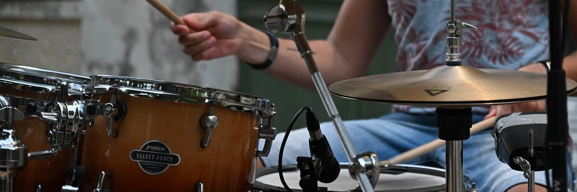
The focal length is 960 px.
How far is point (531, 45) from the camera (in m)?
1.732
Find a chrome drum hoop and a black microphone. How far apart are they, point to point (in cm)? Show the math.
Chrome drum hoop: at (178, 94), depth ≈ 133.3 cm
Black microphone: at (321, 150), depth ≈ 130.0 cm
Offset across the image ≈ 21.3 cm
Depth offset = 133.3 - 130.0 = 3.3 cm
Distance = sqrt(offset across the image^2 + depth offset^2) = sqrt(21.3^2 + 3.3^2) = 21.6 cm
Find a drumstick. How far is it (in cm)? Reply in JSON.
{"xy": [436, 143], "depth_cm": 159.2}
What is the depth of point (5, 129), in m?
1.328
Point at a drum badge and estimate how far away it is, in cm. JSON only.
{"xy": [155, 157], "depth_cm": 133.2}
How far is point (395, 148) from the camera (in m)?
1.721
